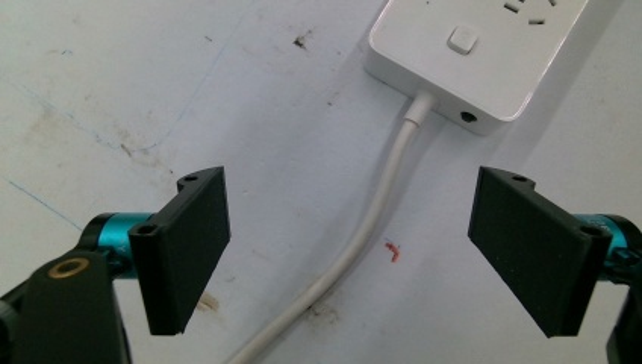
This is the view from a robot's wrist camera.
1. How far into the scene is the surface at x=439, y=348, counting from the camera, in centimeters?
18.1 centimeters
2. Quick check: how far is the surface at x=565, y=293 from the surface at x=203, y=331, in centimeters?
18.2 centimeters
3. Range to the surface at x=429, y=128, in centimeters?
19.1 centimeters
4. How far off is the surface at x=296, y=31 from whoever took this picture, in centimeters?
20.2 centimeters
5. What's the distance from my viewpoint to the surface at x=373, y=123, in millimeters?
194 millimeters
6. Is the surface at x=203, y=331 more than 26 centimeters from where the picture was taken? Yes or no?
No
